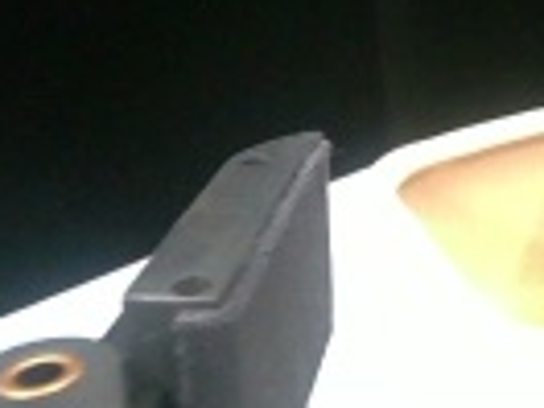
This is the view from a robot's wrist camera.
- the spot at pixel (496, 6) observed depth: 1236 mm
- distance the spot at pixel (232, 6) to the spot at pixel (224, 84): 95 mm
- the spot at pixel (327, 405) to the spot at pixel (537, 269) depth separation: 73 mm
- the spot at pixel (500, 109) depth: 1310 mm
